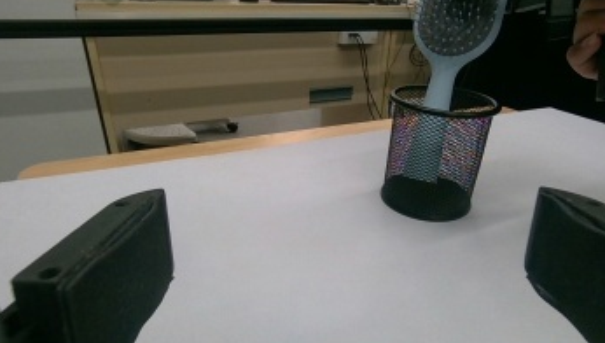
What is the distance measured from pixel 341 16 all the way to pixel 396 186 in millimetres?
1216

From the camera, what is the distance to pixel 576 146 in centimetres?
49.8

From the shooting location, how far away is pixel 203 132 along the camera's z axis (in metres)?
2.144

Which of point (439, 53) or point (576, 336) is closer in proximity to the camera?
point (576, 336)

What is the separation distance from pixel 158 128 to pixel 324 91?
0.880 meters

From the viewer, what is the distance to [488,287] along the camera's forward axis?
0.249 meters

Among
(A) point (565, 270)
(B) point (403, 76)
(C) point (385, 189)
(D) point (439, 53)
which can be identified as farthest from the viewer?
(B) point (403, 76)

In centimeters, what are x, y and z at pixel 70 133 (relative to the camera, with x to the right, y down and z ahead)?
(-76.9, -12.4, 125.5)

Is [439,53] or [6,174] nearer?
[439,53]

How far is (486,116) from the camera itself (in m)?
0.285

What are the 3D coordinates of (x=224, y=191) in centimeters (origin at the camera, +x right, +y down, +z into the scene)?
(-7.4, 1.9, 35.9)

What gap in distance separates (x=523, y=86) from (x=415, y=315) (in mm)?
1200

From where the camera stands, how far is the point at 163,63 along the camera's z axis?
52.32 inches

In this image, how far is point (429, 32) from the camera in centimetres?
31.8

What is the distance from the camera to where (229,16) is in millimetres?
1324

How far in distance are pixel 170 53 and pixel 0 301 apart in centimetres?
123.3

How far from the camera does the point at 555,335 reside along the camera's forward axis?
21.4cm

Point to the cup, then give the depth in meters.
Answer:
(438, 154), 0.297 meters
